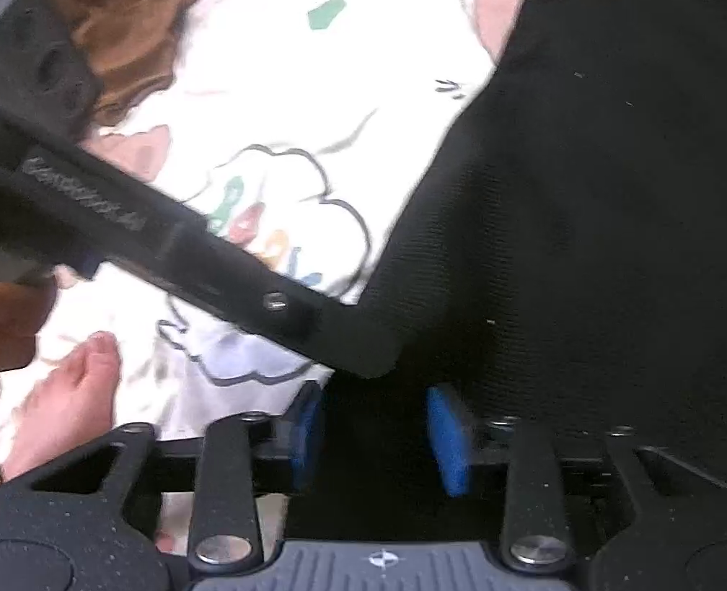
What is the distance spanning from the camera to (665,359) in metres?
0.176

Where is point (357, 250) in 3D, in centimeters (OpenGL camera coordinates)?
(-0.3, 2.2, -26.3)

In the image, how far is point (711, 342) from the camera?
17.0cm

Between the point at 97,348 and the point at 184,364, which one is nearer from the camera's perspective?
the point at 184,364

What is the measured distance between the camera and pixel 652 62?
227mm

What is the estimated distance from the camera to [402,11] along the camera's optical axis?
341 mm

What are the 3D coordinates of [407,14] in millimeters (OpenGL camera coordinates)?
(29, 193, -335)

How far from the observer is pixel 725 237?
0.182 m

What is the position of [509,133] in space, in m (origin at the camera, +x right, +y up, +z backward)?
(0.070, 0.078, -0.245)

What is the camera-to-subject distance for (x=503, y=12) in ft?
0.971

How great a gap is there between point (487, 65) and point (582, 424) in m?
0.204

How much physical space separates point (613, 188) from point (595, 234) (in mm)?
24

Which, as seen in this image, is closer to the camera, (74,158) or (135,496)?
(135,496)

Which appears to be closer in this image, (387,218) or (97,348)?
(387,218)

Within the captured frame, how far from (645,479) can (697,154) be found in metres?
0.193

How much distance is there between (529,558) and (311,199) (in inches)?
10.05

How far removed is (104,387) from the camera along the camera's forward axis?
31.8 centimetres

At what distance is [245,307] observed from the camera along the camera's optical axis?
0.127 metres

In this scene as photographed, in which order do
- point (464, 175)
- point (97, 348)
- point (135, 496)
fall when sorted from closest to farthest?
point (135, 496)
point (464, 175)
point (97, 348)

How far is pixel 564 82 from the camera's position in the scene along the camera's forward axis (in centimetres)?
24.3

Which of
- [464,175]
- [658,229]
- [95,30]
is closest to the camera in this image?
[658,229]

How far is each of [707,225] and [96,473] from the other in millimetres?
223

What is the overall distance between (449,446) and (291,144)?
0.854 feet
